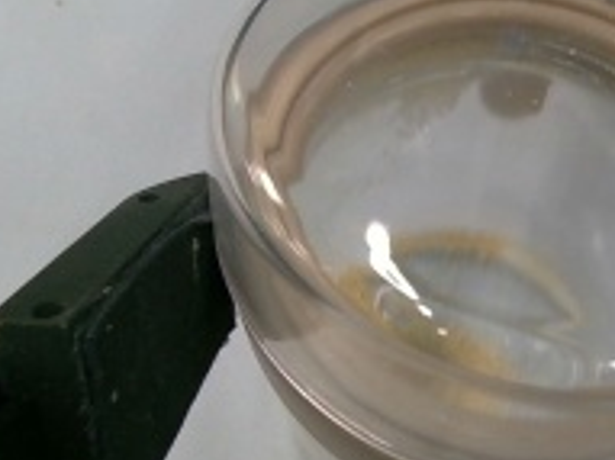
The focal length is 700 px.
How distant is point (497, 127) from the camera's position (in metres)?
0.092

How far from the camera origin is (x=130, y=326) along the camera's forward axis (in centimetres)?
7.7

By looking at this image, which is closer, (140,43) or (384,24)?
(384,24)

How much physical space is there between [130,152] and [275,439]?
92mm

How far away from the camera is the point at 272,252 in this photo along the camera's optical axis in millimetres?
78

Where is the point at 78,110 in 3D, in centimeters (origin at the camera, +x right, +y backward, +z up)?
(-6.5, -22.0, 3.5)

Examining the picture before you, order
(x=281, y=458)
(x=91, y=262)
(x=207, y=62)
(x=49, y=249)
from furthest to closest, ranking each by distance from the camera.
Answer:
1. (x=207, y=62)
2. (x=49, y=249)
3. (x=281, y=458)
4. (x=91, y=262)

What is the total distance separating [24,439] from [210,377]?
0.352 feet

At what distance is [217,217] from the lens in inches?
3.47

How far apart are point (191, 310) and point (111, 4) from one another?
17.8 cm

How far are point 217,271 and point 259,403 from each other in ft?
0.295

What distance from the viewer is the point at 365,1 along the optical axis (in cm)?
9.0

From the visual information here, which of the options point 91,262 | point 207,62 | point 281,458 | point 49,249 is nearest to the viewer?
point 91,262

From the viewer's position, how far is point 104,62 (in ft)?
0.748

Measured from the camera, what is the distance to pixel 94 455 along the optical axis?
7.4cm

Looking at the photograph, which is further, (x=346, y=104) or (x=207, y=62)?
(x=207, y=62)

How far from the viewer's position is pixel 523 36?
0.091 meters

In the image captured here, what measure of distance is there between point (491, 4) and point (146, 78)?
0.502 ft

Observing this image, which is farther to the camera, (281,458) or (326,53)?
(281,458)

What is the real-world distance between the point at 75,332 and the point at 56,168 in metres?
0.151

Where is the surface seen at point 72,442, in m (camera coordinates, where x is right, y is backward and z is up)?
(-0.022, -0.074, -0.020)

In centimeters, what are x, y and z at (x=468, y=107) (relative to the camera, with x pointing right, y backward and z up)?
(2.2, -9.2, 1.7)

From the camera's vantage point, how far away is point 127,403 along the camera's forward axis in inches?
3.08
